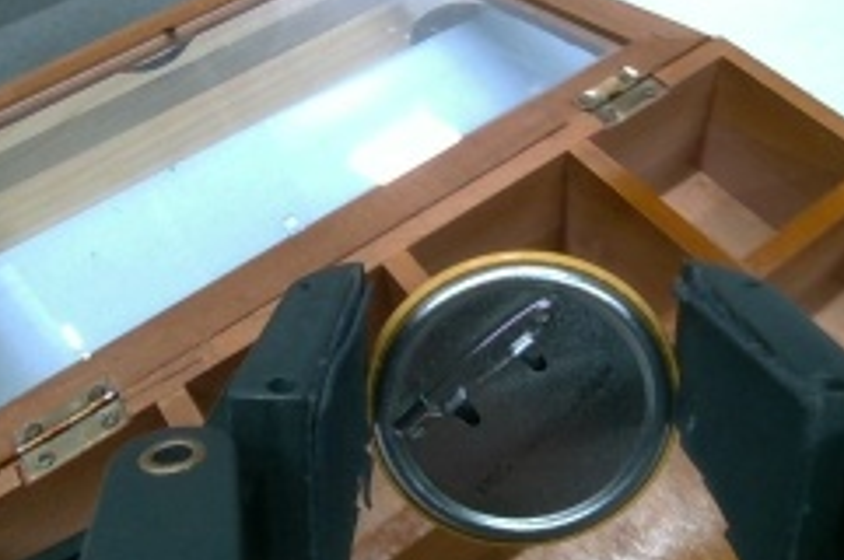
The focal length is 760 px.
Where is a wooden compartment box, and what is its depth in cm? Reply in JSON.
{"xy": [698, 166], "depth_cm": 27.0}
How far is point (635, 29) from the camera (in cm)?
25.2
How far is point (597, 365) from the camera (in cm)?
9.6
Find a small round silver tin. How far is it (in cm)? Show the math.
Position in the image: (523, 376)
Opposite edges: (523, 253), (523, 540)
Size in the image = 540 - 253 = 287 px
Actual size: about 3.7 cm
Distance = focal length * actual size / size in the image = 760 * 3.7 / 287 = 9.8 cm
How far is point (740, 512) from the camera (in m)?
0.083
